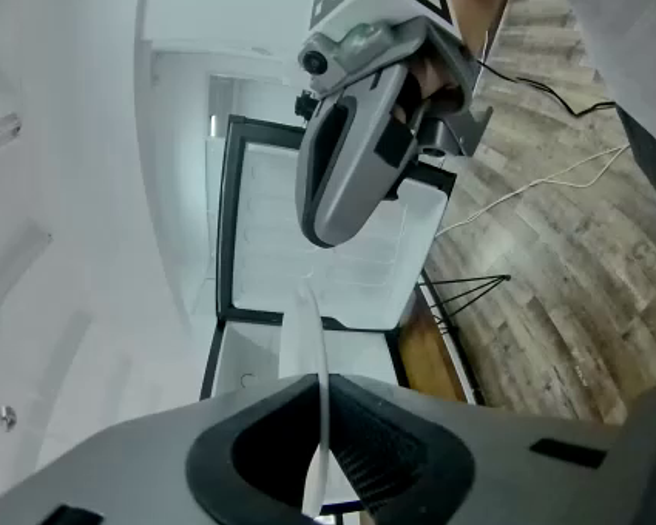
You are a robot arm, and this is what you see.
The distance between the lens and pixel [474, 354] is 127.1 centimetres.
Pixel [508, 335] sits 108.3 centimetres from the camera.
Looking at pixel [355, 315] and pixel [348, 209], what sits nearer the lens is pixel [348, 209].
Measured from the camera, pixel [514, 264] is 111.7 centimetres away.
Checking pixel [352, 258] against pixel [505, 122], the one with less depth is pixel [352, 258].
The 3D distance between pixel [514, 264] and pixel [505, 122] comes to 93.3 centimetres.
